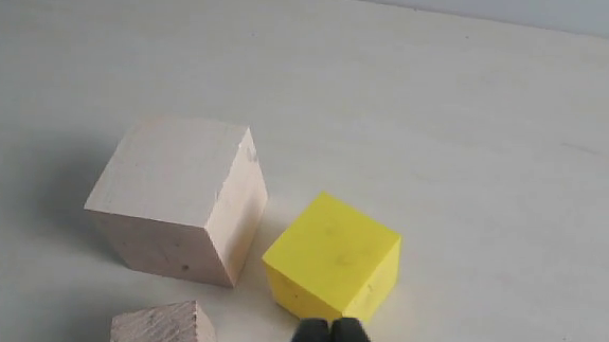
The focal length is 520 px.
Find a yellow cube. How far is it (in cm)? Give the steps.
Pixel: (330, 265)
Endpoints: (301, 317), (361, 213)
Size in pixels = √((361 - 301)² + (317 - 213)²) = 120 px
Physical size ≈ 7.6 cm
Distance = focal length × physical size / size in pixels = 520 × 7.6 / 120 = 32.9 cm
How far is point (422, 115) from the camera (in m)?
0.444
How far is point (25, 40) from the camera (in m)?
0.535
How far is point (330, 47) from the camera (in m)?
0.502
